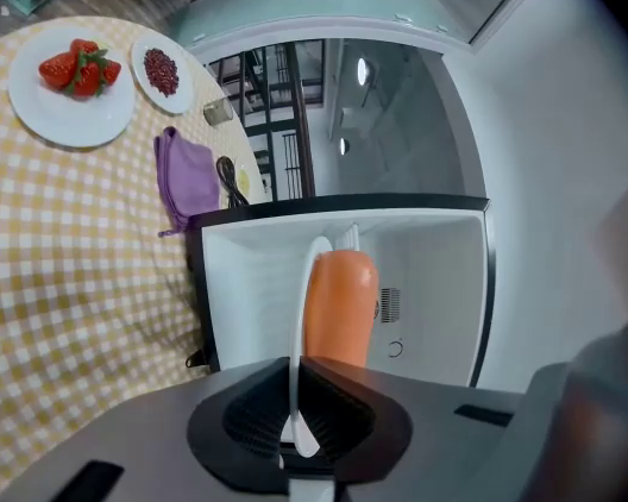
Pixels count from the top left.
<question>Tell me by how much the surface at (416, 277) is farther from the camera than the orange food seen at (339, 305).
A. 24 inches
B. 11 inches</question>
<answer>B.</answer>
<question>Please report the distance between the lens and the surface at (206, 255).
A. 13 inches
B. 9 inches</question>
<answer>B.</answer>
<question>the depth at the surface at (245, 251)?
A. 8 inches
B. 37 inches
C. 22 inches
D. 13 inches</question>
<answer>D.</answer>
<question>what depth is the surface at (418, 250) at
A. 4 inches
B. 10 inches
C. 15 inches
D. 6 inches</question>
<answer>C.</answer>
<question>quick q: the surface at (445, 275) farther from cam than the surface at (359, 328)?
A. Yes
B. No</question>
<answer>A.</answer>
